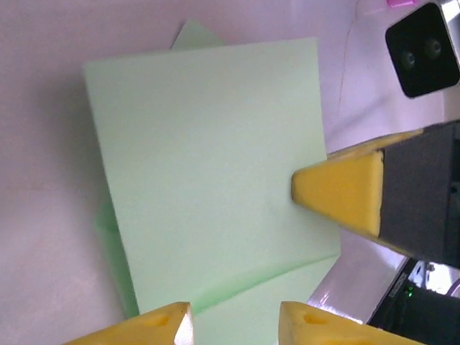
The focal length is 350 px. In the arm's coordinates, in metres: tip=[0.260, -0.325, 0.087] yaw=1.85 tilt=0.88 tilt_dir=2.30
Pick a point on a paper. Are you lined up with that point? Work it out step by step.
Paper: at (206, 131)
Spot straight below the gripper: (126, 272)
Offset right in the picture ≈ 0.029 m
Offset up in the picture ≈ 0.052 m
Picture right, in the arm's axes = (cos(yaw), sin(yaw)) = (cos(1.85), sin(1.85)) = (-0.276, 0.961)
Picture up, in the arm's axes = (-sin(yaw), cos(yaw)) = (-0.961, -0.276)
Move = offset right × picture right + offset up × picture up = 0.029 × (-0.276, 0.961) + 0.052 × (-0.961, -0.276) = (-0.058, 0.014) m
Goal = tip + move = (0.260, -0.325) + (-0.058, 0.014) = (0.202, -0.311) m
Distance to move = √((-0.058)² + 0.014²) = 0.060 m
Lined up (within 0.02 m)? 0.060 ≥ 0.02, so no
